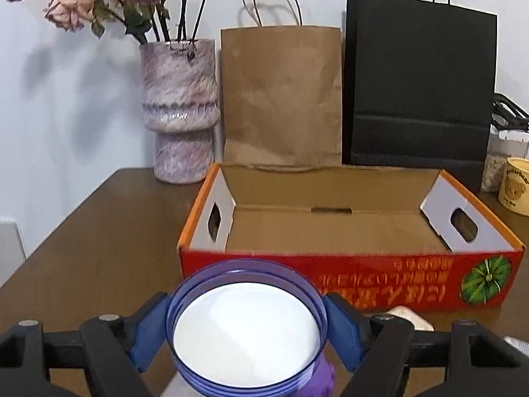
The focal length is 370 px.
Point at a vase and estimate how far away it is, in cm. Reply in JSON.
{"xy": [180, 84], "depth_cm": 55.2}
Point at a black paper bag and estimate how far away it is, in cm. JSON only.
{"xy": [426, 59], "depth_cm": 51.4}
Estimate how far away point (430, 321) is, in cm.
31.3
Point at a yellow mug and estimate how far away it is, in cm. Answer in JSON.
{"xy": [526, 187], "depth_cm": 49.8}
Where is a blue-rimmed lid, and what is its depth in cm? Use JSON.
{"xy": [241, 271], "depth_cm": 15.6}
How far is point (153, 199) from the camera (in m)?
0.58
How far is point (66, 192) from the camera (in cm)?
79.4
